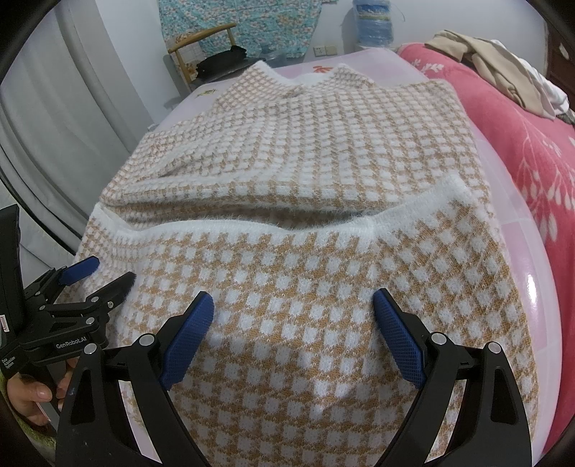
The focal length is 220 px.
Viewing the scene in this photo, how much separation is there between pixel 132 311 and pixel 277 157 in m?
0.160

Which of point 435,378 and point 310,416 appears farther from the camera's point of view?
point 310,416

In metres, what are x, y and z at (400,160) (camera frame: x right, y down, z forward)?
(0.077, -0.055, 0.139)

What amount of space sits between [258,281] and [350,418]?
90 millimetres

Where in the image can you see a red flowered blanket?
(531, 150)

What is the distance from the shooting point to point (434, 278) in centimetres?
9.7

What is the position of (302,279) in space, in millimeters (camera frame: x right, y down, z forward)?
(5, 23, 117)

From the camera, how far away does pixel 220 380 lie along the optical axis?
93mm

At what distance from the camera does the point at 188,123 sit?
27.1 cm

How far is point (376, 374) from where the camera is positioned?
8.9 cm

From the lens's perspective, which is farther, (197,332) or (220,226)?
(220,226)

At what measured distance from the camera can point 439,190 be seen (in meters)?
0.107

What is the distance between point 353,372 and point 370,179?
11.3 centimetres

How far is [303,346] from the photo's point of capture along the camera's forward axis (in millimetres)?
101

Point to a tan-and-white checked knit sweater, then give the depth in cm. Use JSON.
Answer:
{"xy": [305, 143], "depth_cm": 17.5}

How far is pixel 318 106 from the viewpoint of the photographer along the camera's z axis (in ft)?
0.641

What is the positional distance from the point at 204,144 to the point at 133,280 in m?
0.144

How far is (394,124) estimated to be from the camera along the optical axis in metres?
0.158

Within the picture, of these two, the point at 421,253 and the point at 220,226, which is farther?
the point at 220,226
